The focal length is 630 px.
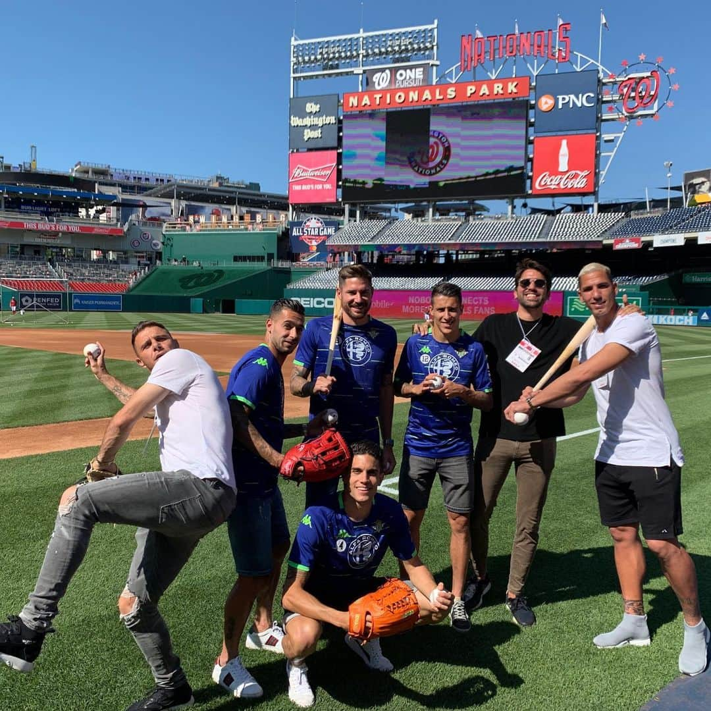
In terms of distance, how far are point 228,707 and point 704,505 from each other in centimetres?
530

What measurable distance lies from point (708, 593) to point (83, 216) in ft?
273

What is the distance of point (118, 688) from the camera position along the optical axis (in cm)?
324

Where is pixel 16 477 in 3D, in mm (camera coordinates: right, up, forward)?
(-3733, -1343, 6934)

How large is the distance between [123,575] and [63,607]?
1.80ft

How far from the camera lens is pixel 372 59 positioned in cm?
5403

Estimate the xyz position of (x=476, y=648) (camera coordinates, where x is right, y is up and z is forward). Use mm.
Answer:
(721, -1741, 3742)

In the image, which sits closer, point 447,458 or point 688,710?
point 688,710

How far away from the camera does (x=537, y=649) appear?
3.72m

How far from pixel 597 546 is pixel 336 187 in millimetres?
49361

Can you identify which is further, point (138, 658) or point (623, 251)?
point (623, 251)

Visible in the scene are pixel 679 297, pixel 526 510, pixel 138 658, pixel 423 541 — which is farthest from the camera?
pixel 679 297

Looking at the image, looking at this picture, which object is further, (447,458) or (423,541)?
(423,541)

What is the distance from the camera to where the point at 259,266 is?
5978 cm

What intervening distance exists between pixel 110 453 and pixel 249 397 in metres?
0.75

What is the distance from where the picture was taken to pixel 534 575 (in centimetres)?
481

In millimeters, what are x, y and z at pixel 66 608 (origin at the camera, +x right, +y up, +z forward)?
(-1870, -1636, 4074)

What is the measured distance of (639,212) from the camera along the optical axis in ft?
169

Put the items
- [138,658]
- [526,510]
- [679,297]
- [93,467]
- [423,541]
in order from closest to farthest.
[93,467] → [138,658] → [526,510] → [423,541] → [679,297]

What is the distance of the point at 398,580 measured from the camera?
3346 mm

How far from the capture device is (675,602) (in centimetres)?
445

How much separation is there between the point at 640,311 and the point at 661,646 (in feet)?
6.66

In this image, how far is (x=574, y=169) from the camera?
147 ft
